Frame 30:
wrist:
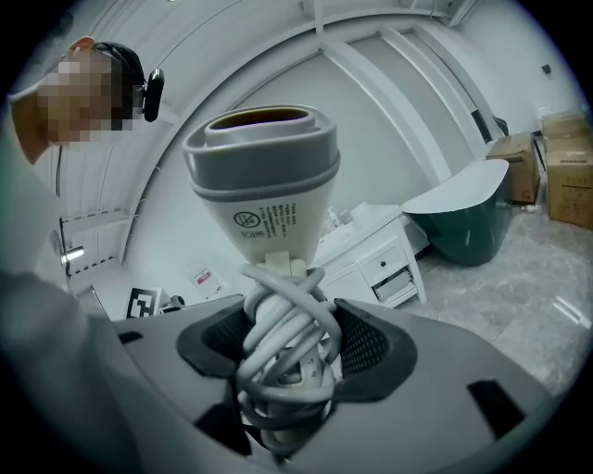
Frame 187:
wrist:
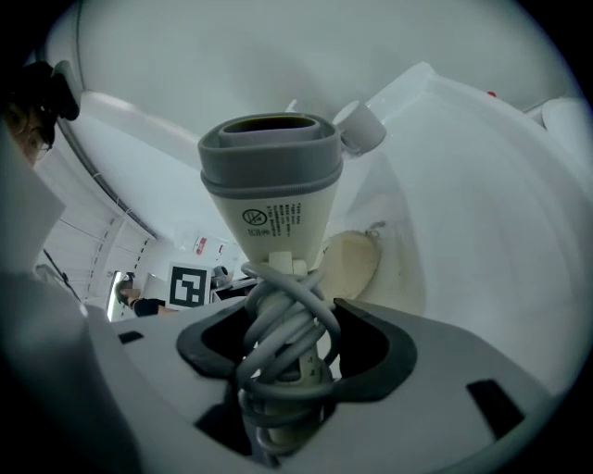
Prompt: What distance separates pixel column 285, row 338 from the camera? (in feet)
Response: About 0.2ft

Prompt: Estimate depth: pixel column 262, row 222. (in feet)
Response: About 0.2ft

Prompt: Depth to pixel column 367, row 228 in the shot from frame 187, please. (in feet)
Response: About 1.1ft

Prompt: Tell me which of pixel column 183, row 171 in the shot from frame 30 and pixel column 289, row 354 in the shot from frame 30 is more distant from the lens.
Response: Pixel column 183, row 171 in the shot from frame 30

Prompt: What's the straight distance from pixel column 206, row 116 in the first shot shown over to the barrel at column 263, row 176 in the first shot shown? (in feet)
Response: About 6.6ft

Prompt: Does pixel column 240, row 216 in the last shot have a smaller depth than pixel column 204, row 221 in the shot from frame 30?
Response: Yes

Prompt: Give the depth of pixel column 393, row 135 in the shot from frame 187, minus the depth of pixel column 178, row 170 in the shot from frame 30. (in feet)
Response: -3.5ft

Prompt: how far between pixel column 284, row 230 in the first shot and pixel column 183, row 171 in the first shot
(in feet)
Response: About 6.3ft

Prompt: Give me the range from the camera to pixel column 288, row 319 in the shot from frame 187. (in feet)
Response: About 0.2ft

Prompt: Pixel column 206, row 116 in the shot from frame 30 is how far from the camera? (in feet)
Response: About 3.8ft

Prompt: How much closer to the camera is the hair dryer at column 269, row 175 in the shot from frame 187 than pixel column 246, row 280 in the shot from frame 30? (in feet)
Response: 4.7ft

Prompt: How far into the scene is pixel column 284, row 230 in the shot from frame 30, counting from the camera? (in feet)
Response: About 0.2ft

